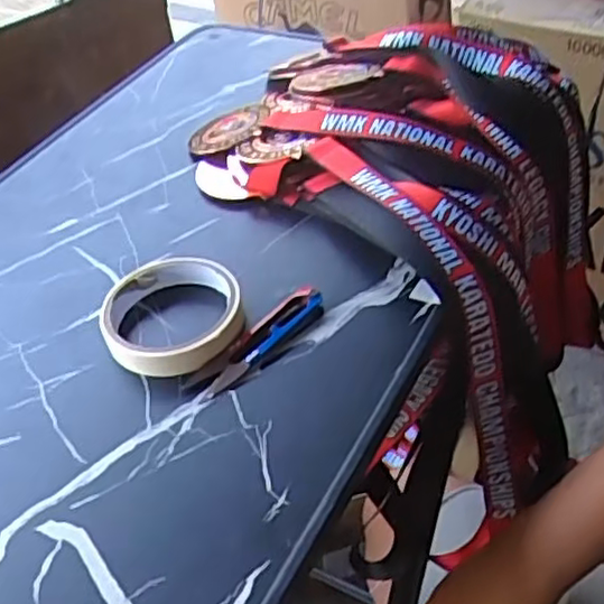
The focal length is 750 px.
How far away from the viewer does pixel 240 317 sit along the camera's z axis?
461mm

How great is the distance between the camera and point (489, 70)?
1.925ft

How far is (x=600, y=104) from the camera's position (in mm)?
1052

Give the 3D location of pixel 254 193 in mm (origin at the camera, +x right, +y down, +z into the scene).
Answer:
(-35, -81, 561)

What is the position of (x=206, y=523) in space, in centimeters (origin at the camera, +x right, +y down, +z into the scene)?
(-4.8, 11.2, 37.7)

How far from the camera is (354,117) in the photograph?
555mm

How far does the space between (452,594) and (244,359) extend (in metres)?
0.200

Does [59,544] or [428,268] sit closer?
[59,544]

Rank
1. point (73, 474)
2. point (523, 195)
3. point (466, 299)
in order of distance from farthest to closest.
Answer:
point (523, 195)
point (466, 299)
point (73, 474)

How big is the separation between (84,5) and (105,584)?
587 mm

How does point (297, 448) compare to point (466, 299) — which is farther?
point (466, 299)

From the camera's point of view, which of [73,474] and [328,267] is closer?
[73,474]

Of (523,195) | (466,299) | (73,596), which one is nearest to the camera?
(73,596)

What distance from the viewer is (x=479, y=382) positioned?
1.604 ft

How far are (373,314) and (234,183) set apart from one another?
173mm

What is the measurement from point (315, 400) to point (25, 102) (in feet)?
1.805

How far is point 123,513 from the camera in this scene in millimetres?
386

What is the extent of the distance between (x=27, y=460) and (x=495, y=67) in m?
0.438

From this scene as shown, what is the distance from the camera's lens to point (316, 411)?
0.425 metres

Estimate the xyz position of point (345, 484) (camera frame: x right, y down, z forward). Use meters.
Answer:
(0.022, 0.093, 0.382)

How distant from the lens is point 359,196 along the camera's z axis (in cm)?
51.4

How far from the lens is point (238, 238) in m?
0.539

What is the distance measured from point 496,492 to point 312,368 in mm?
181
